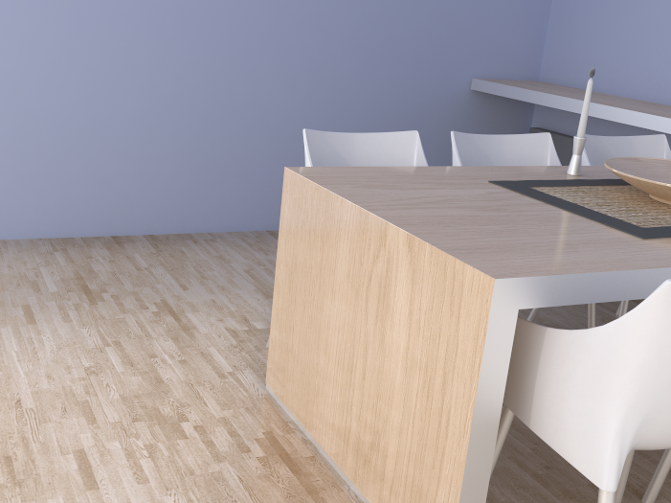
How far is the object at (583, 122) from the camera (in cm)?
271.7
